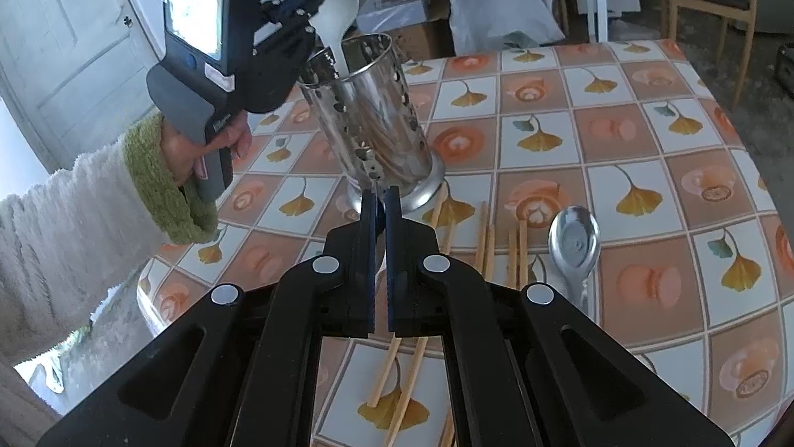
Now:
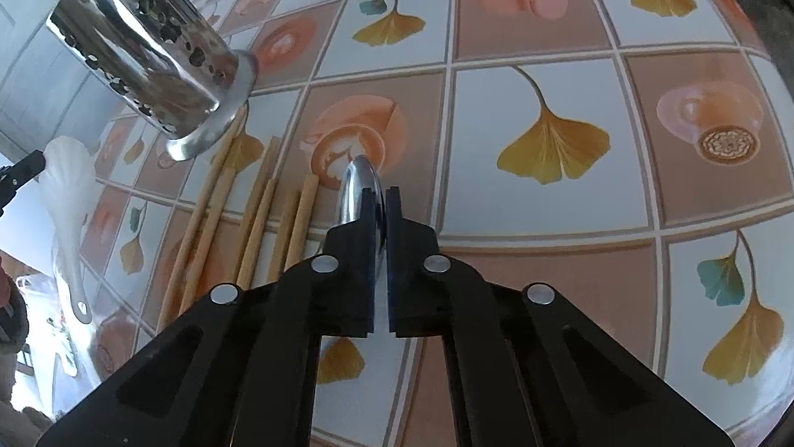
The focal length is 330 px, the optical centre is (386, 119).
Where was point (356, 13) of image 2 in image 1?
[512, 128]
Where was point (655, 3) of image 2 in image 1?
[680, 127]
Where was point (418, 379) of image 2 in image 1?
[603, 307]
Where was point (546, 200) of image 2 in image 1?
[639, 222]
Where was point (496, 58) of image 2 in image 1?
[605, 161]
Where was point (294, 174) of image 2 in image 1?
[506, 222]
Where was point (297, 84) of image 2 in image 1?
[487, 171]
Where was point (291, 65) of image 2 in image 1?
[475, 158]
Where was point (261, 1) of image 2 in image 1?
[414, 104]
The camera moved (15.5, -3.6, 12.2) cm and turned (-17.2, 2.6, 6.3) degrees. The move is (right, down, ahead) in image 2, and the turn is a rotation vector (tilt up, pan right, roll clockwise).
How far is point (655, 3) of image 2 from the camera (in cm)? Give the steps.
In image 1: (680, 127)
Lens distortion: too large to triangulate
Estimated depth: about 14.8 cm
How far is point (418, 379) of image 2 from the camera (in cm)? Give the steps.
In image 1: (603, 307)
Lens distortion: too large to triangulate
Estimated depth: about 9.7 cm
